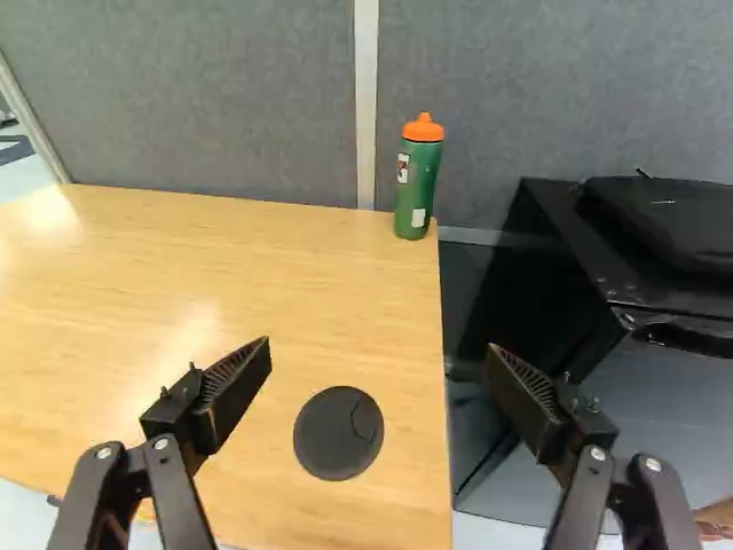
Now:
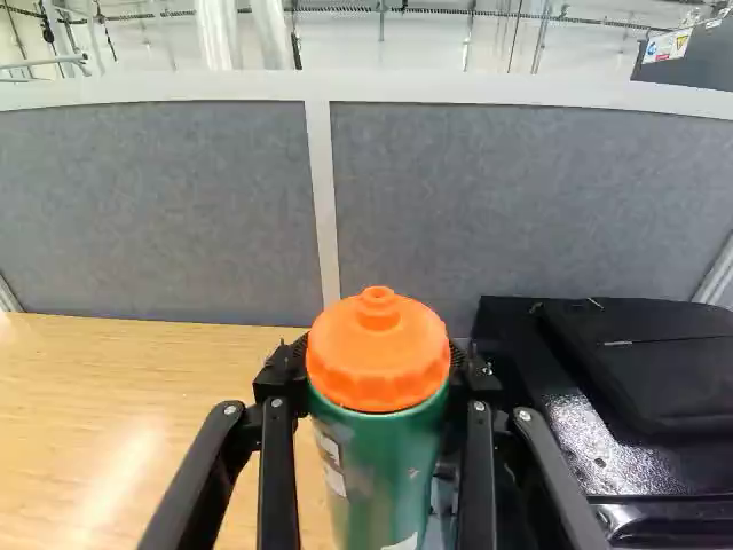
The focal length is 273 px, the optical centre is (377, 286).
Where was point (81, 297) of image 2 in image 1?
[126, 168]
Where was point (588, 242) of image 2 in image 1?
[647, 118]
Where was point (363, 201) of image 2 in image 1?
[407, 53]
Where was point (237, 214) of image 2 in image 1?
[275, 70]
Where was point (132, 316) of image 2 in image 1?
[174, 191]
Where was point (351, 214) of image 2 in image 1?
[392, 71]
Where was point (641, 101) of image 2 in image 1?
out of view
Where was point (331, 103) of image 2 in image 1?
out of view
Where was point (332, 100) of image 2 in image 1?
out of view
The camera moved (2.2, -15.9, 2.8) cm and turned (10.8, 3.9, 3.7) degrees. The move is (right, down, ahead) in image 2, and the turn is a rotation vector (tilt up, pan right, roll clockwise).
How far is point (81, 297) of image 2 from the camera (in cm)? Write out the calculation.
Same point in image 1: (126, 168)
Lens distortion: too large to triangulate
Depth by eye ≈ 65.5 cm
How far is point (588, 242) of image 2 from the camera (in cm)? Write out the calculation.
Same point in image 1: (647, 118)
Lens distortion: too large to triangulate
Depth by eye ≈ 56.5 cm
